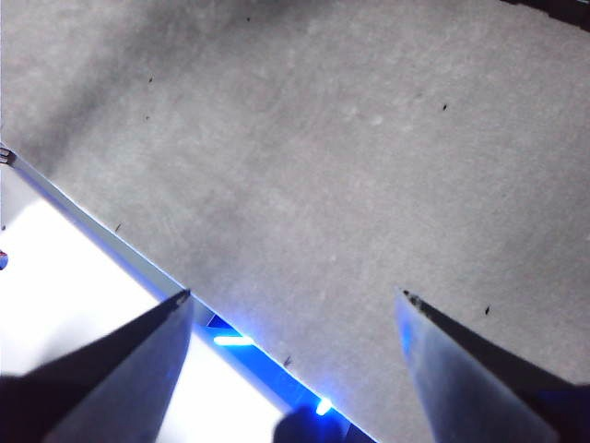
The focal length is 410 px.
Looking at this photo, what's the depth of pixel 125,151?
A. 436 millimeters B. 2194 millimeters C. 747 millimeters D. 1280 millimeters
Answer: A
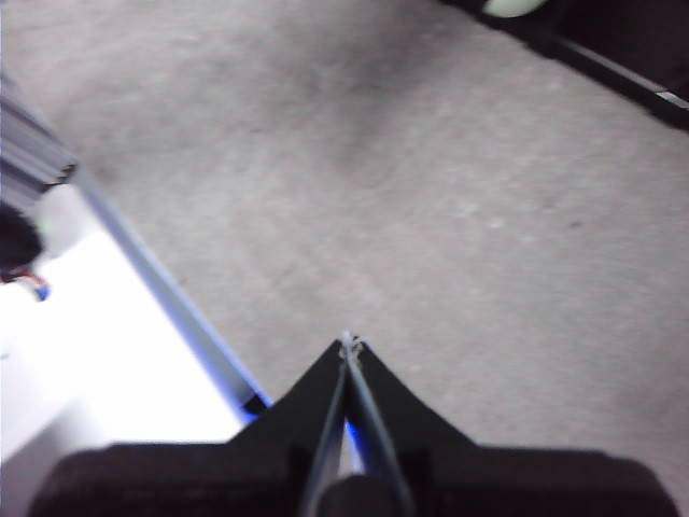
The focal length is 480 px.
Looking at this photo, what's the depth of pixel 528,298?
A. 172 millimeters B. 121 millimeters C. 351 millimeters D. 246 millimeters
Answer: C
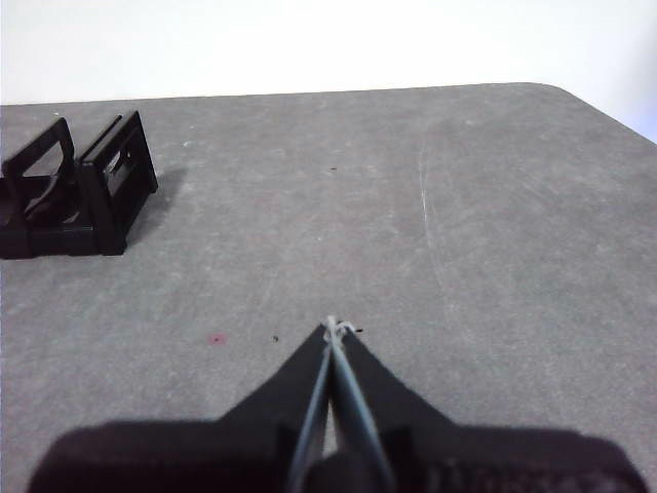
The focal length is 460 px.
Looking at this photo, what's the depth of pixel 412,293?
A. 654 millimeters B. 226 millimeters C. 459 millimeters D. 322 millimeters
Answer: D
